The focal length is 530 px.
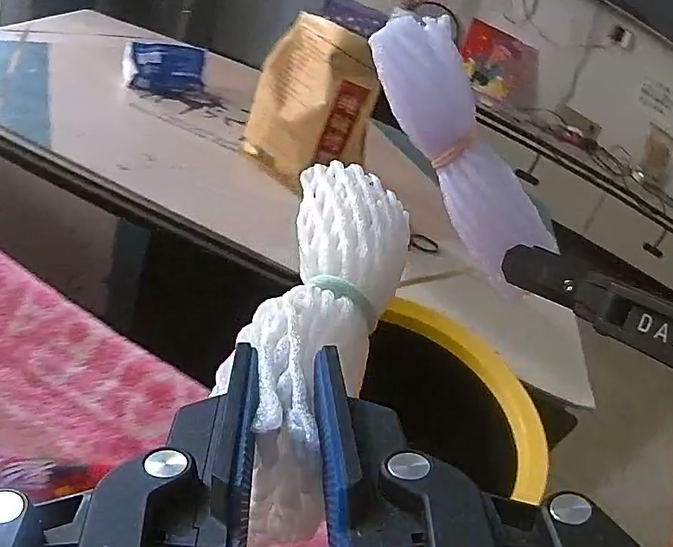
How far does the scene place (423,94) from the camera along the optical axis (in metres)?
0.242

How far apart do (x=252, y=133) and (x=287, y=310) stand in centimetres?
70.9

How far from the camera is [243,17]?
220.7 cm

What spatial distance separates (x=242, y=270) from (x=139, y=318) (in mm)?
216

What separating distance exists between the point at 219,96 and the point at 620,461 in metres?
1.424

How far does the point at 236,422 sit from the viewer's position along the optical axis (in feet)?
0.307

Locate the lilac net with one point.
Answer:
(453, 147)

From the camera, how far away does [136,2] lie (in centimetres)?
187.7

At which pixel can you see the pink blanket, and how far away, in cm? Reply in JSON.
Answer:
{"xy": [14, 320], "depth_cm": 26.3}

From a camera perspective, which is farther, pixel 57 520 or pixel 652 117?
pixel 652 117

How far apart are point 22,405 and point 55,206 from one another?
0.550 meters

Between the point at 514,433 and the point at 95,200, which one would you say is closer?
the point at 514,433

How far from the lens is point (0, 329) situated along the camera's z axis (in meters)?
0.253

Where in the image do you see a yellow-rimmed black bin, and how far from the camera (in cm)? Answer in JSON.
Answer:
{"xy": [498, 390], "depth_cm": 48.0}

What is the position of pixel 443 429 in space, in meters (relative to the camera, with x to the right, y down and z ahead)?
(0.112, 0.162, 0.526)

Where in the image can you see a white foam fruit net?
(334, 269)

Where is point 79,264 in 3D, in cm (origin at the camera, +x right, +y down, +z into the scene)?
(-38.8, -0.9, 73.9)

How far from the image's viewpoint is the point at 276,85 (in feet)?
2.450

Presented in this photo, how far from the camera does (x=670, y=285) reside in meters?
1.926

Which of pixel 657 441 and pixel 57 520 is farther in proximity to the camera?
pixel 657 441

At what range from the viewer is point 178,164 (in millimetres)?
733
